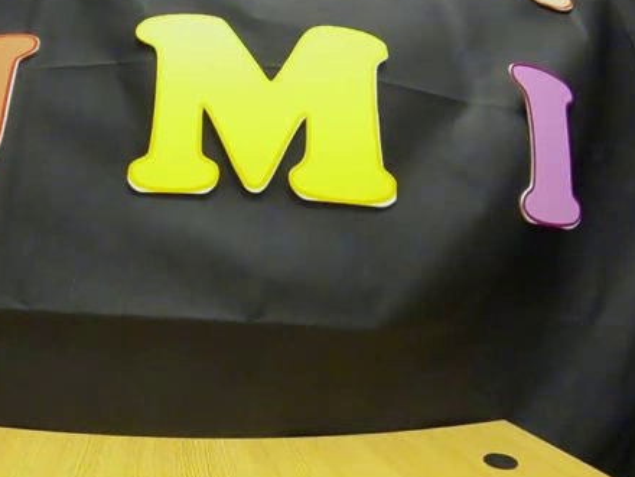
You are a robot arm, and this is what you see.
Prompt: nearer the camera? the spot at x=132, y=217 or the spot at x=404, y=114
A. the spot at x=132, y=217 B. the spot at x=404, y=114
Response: A.

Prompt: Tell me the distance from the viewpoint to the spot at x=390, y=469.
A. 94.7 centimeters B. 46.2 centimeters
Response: B.

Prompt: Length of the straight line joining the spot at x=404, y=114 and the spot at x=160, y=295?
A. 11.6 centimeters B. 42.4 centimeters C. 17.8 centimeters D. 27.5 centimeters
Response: B.

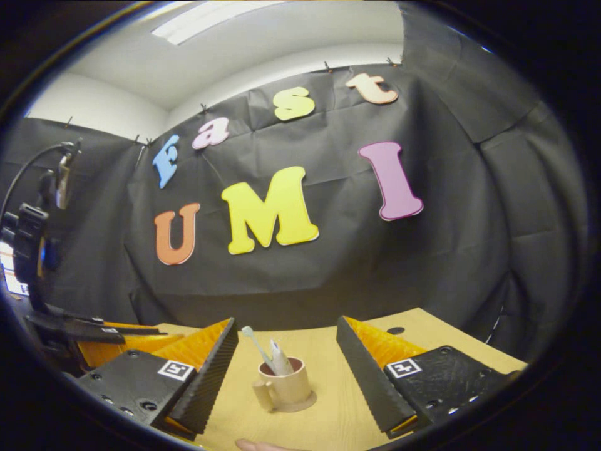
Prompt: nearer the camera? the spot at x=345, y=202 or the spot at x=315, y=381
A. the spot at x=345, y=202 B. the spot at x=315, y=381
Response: B.

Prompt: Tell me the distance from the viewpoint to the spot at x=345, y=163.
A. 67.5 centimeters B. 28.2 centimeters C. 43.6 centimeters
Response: A.

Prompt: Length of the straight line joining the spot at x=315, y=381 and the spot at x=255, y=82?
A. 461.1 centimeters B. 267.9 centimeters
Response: B.

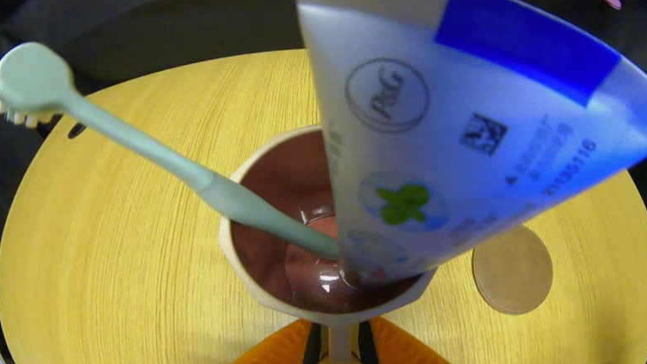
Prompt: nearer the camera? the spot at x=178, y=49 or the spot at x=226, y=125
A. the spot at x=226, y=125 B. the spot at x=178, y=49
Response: A.

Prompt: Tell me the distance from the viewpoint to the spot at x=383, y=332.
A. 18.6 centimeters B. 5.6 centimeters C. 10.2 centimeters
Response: C.

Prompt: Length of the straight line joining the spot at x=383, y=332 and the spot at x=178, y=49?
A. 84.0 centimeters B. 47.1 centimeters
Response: B.

